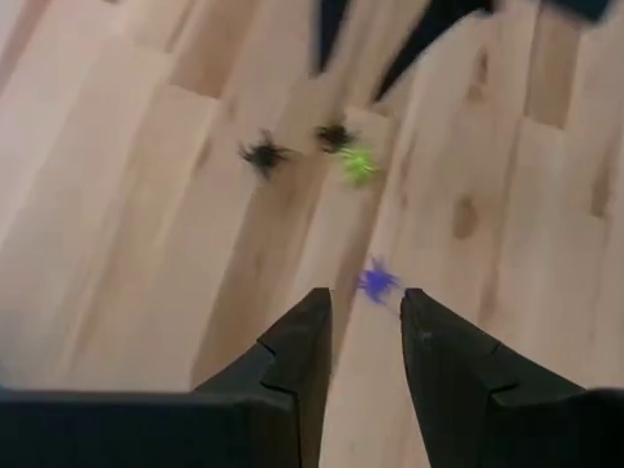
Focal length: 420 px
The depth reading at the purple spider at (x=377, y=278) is 29cm.
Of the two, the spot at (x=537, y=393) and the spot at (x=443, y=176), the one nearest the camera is the spot at (x=537, y=393).
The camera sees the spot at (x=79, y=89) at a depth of 30cm.
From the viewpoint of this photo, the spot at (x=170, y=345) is 27cm away.
